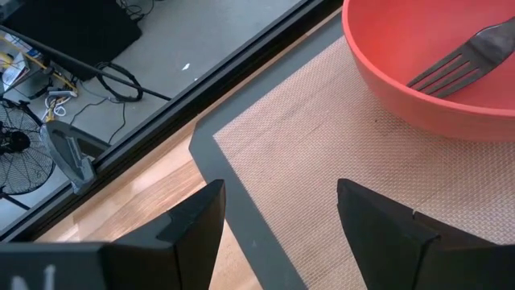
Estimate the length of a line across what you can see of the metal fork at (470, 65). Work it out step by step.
Real size ≈ 2.4 cm
Edges: (458, 47), (480, 78)
Apparent size = √((480 - 458)² + (78 - 47)²) = 38 px
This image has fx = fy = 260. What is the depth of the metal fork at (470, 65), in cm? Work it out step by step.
Distance = focal length × real size / apparent size = 260 × 2.4 / 38 = 16.4 cm
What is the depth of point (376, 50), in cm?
18.3
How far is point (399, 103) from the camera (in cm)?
13.5
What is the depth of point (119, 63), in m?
1.92
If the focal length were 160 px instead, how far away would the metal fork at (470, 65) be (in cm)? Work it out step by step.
Distance = focal length × real size / apparent size = 160 × 2.4 / 38 = 10.1 cm
